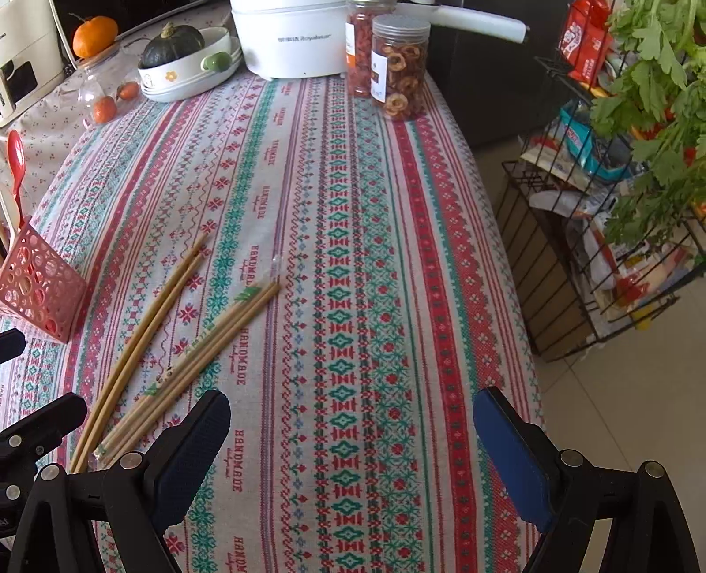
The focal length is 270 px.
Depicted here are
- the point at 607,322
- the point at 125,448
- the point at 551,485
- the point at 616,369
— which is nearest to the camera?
the point at 551,485

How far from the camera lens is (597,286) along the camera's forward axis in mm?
324

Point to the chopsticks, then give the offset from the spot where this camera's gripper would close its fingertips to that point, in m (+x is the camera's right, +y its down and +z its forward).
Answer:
(141,344), offset (-0.165, 0.001, 0.083)

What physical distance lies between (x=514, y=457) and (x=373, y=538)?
12.7 cm

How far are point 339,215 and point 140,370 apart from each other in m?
0.205

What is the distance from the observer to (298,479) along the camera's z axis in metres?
0.171

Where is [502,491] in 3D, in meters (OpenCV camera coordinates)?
(0.092, 0.121, 0.162)

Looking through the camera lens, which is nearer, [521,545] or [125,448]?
[521,545]

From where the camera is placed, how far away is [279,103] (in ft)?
1.178

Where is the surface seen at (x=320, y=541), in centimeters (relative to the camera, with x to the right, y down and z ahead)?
(-2.0, 14.4, 15.2)

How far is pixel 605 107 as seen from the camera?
5.20 inches

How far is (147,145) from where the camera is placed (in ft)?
1.097

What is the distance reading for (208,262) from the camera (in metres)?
0.251

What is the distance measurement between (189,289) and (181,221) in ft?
0.265

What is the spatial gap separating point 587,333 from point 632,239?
0.654 ft

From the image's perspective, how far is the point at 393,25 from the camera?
0.236m

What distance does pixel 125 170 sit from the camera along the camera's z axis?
0.315m
